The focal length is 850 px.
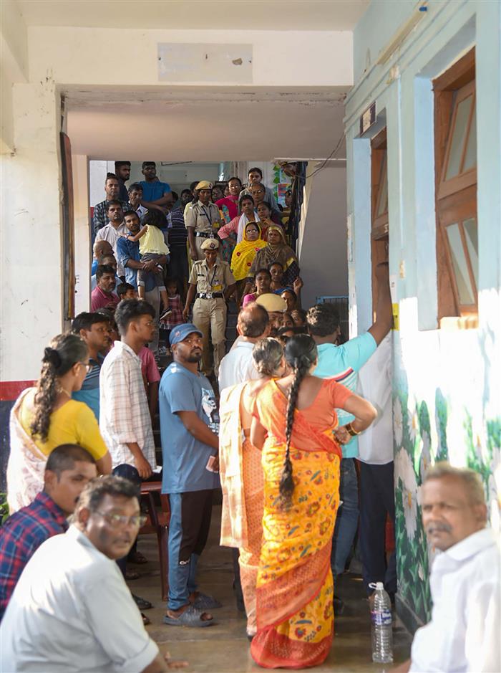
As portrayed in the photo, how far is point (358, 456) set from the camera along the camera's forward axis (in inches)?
210

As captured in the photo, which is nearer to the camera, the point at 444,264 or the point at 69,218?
the point at 444,264

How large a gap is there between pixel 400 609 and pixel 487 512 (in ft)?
5.84

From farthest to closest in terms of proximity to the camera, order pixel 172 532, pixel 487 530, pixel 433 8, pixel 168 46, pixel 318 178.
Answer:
pixel 318 178 → pixel 168 46 → pixel 172 532 → pixel 433 8 → pixel 487 530

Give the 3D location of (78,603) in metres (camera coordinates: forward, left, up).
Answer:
(2.49, 0.50, -0.78)

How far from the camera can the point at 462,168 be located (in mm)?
4191

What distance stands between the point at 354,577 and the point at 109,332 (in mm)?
2432

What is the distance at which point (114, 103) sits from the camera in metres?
6.71

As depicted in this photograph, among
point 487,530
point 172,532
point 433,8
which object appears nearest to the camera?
point 487,530

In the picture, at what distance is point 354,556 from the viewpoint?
6.43 metres

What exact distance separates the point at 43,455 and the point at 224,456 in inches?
52.7

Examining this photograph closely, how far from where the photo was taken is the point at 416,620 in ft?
15.2

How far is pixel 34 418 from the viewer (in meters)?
3.82

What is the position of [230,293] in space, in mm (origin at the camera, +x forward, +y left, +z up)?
(10547, 244, 532)

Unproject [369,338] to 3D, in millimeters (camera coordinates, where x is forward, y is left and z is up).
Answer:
(4934, -690, -12)

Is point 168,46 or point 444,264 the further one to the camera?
point 168,46

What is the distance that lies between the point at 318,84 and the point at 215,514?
13.1 ft

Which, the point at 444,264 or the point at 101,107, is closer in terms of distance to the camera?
the point at 444,264

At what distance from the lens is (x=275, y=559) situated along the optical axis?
14.2 feet

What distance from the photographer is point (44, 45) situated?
613 centimetres

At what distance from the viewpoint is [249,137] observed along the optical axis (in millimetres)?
8445

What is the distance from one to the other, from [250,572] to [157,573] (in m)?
1.65

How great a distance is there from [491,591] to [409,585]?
263 cm
